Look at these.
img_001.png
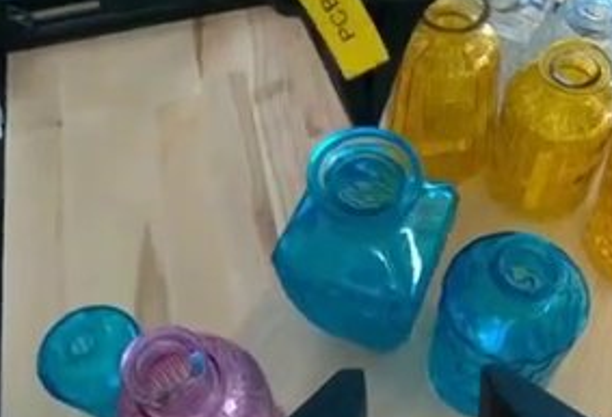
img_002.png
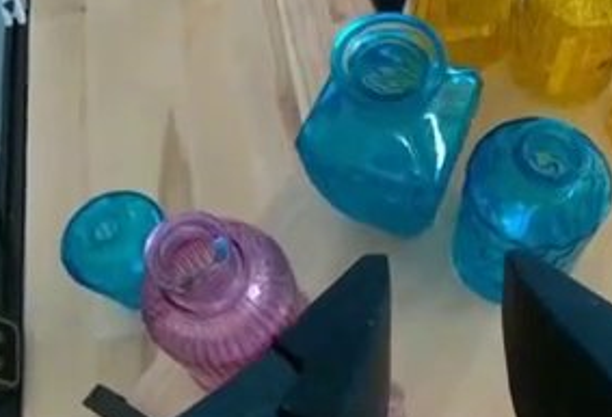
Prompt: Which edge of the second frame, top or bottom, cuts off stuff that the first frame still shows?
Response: top

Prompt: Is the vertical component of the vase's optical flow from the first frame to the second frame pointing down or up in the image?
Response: up

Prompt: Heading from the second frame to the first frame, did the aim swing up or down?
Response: up

